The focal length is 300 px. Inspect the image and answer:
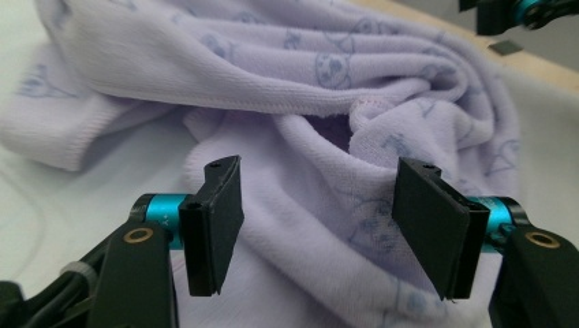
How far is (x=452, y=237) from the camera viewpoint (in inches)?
2.72

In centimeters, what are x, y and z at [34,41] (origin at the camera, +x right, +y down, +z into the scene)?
(-18.0, -8.6, 20.8)

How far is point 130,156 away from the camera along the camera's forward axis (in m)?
0.158

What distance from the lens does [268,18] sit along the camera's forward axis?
19.4cm

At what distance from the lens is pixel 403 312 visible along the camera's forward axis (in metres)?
0.096

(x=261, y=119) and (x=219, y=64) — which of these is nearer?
(x=219, y=64)

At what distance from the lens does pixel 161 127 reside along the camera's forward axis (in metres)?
0.174

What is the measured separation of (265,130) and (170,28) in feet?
0.204

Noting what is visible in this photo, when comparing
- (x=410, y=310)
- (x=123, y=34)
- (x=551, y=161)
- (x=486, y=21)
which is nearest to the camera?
(x=410, y=310)

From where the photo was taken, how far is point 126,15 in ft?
0.400

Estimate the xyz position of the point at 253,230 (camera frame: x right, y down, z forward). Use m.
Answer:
(-0.013, 0.024, 0.109)

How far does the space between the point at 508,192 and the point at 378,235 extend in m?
0.098

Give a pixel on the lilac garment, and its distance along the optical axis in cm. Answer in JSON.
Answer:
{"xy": [321, 103], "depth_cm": 14.3}

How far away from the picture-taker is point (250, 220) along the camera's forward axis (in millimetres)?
111

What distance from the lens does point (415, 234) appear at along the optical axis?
0.282 ft

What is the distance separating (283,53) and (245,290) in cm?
11.9

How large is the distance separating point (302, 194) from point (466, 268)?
69 mm

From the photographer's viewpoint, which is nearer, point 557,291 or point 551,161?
point 557,291
